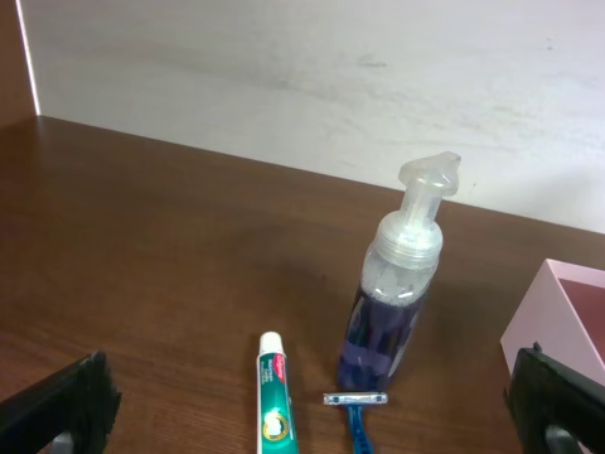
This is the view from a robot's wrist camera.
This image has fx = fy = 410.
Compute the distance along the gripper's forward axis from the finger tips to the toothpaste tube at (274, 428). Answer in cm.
9.8 cm

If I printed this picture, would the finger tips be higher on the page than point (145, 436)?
yes

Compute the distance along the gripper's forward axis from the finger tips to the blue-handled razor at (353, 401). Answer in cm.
13.3 cm

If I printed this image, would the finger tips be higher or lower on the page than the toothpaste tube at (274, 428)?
higher

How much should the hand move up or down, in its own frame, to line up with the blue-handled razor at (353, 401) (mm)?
down 163 mm

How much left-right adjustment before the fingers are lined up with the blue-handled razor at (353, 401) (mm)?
right 27 mm

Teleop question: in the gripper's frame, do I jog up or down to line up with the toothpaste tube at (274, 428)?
down

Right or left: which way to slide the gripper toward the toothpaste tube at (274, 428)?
left

